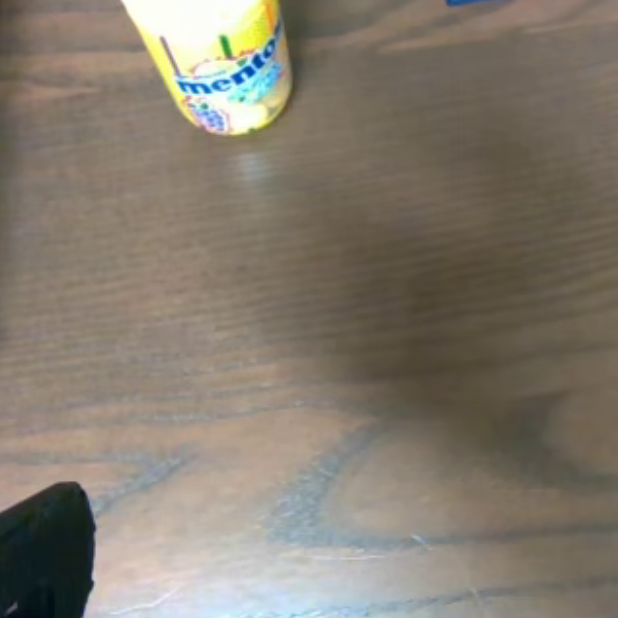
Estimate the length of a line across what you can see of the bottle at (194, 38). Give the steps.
Actual size ~ 5.2 cm
Opposite edges: (148, 48), (282, 22)
Apparent size = sqrt((282 - 148)**2 + (48 - 22)**2) = 136 px
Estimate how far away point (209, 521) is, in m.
0.250
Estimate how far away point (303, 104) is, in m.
0.305
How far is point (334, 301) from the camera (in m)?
0.278
